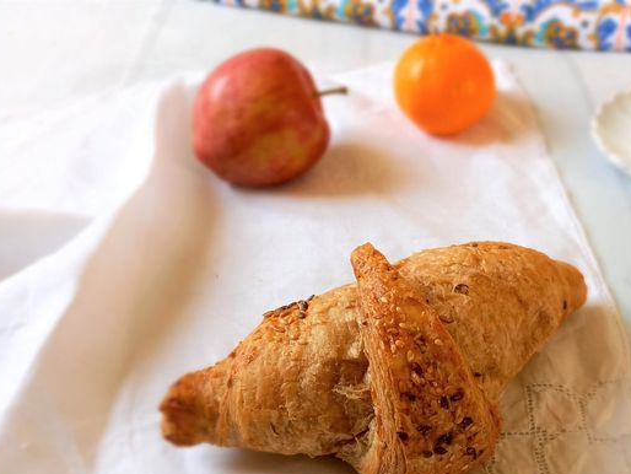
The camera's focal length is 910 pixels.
real distance the orange at pixel (443, 84) to the croissant at pixel (384, 364)	225 mm
real distance the surface at (362, 437) to the red apple at pixel (259, 119)	198 mm
real distance the surface at (435, 295) to the surface at (141, 398)	135 mm
